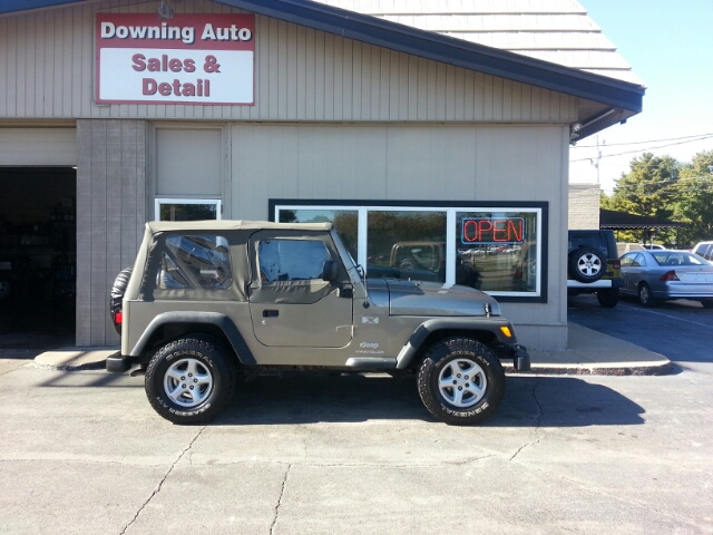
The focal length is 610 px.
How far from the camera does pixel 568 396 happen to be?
7.27 m

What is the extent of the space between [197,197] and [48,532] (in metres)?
6.71

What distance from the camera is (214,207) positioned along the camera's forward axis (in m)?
9.88

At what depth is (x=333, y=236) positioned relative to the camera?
612cm

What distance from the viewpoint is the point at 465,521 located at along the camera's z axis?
402cm

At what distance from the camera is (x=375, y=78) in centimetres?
955

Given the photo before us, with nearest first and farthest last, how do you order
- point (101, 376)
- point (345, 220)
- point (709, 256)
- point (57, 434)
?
point (57, 434) → point (101, 376) → point (345, 220) → point (709, 256)

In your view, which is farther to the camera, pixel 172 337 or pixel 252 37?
pixel 252 37

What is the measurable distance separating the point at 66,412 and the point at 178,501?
111 inches

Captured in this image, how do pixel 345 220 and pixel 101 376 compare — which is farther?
pixel 345 220

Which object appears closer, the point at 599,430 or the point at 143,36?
the point at 599,430

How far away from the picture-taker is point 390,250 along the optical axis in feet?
31.9

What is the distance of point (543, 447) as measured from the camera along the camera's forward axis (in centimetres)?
548

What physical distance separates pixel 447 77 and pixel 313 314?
17.4ft

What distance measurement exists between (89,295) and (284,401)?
4455 millimetres

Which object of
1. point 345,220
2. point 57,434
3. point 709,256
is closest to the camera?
point 57,434

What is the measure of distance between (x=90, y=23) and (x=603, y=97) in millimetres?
7897

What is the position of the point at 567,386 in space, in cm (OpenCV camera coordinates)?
(270, 152, 775)

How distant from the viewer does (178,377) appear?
5973 millimetres

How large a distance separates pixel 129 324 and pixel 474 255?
564 centimetres

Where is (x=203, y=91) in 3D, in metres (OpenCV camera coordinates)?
(-2.41, -2.76, 9.53)

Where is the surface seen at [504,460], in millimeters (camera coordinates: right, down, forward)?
(1251, 1638, 5133)

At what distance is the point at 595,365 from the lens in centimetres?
857
